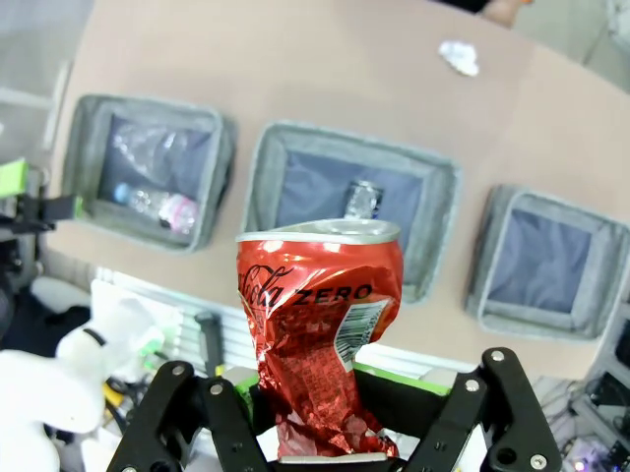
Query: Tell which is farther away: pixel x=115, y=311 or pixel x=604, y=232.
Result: pixel x=115, y=311
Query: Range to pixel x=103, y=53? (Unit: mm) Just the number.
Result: 545
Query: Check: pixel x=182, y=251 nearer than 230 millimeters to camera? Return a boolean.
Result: false
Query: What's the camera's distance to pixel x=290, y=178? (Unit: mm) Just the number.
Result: 555
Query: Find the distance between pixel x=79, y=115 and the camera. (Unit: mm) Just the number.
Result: 502
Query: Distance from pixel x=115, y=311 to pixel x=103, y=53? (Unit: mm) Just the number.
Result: 546
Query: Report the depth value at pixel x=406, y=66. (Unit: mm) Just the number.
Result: 518
